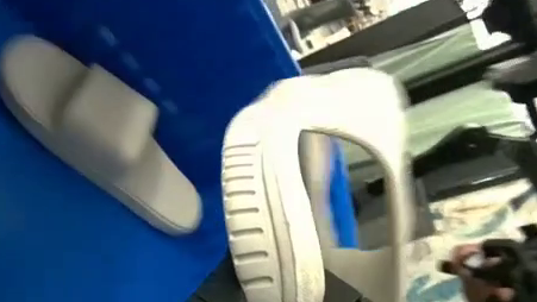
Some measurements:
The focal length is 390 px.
Let me know the depth of the light grey slide at pixel (89, 119). I need it in millimeters.
=> About 341 mm from the camera.
longest dimension the light grey slide at pixel (89, 119)
I need it in millimeters.
=> around 254 mm
Please tell me the depth of the bin as seen from the camera. I need it in millimeters.
=> Maybe 277 mm.
